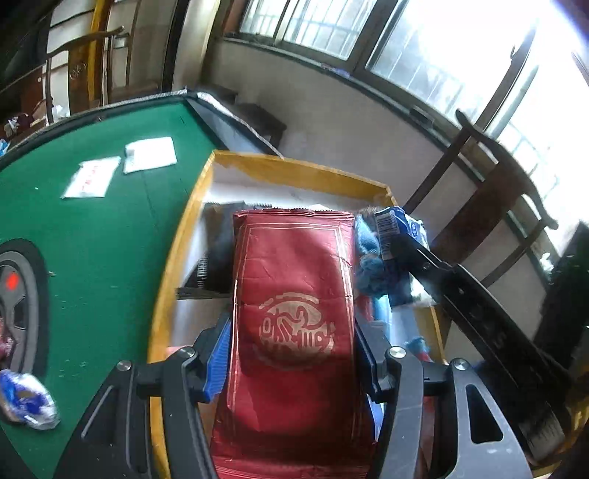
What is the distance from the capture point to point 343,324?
0.305 ft

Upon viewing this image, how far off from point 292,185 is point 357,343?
0.213 meters

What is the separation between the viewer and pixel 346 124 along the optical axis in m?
0.826

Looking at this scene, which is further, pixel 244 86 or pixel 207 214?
pixel 244 86

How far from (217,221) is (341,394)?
164 mm

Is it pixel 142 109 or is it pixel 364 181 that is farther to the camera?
pixel 142 109

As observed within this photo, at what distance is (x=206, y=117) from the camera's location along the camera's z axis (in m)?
0.356

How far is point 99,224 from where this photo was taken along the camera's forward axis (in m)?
0.180

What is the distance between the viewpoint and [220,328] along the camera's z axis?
92mm

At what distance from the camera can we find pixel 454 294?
0.101 metres

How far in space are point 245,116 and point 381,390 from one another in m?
1.305

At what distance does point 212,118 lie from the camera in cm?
35.8

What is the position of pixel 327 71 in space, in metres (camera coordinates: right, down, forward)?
(0.154, -0.778, 0.757)

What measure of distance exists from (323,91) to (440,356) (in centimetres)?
104.9

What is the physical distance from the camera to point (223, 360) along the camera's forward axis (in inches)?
3.24

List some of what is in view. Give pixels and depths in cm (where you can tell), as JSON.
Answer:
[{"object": "dark red foil pouch", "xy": [293, 295], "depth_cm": 10.1}, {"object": "yellow-rimmed box", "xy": [295, 171], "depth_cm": 25.2}, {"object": "round hub", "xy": [18, 310]}, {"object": "green felt table", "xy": [92, 228]}]

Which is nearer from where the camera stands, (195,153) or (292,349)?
(292,349)

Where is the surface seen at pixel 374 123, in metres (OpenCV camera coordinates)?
(0.317, -0.478, 0.728)
